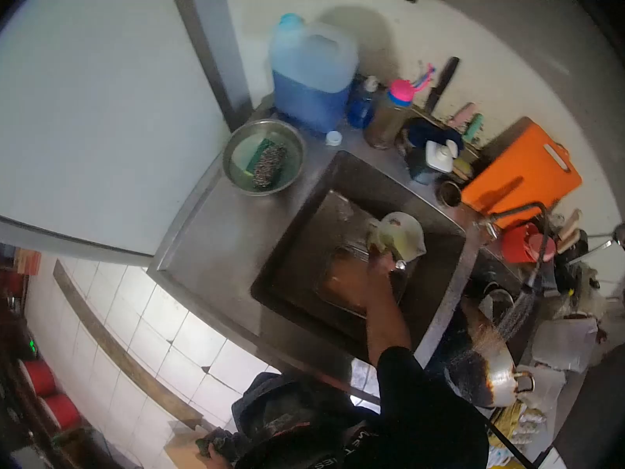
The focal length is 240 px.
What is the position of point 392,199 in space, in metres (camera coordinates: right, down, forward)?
(0.249, -0.107, 0.708)

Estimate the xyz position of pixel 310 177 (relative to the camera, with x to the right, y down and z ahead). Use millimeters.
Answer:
(-5, -144, 597)

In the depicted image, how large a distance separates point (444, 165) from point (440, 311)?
381mm

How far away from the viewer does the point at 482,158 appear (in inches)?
20.39

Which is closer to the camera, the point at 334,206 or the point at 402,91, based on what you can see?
the point at 402,91

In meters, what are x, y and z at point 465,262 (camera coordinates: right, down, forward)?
(0.445, 0.080, 0.588)

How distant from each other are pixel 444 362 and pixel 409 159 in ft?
1.891

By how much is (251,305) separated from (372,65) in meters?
0.722

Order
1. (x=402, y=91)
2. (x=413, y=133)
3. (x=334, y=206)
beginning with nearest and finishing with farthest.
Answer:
1. (x=402, y=91)
2. (x=413, y=133)
3. (x=334, y=206)

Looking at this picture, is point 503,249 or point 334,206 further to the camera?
point 334,206

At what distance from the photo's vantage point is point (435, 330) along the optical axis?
1.793 feet

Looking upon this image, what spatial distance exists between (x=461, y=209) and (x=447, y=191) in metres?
0.076

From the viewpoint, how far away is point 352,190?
0.787 m

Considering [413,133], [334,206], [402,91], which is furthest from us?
[334,206]

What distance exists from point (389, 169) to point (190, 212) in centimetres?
54.9

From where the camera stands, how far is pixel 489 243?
58.2 cm

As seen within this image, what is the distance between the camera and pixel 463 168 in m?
0.555

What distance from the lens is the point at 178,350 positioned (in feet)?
4.049

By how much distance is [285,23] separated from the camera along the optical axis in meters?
0.342

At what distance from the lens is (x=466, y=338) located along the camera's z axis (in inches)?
19.97

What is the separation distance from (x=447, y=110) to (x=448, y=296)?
49.1 centimetres

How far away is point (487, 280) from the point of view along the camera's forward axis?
2.311 ft
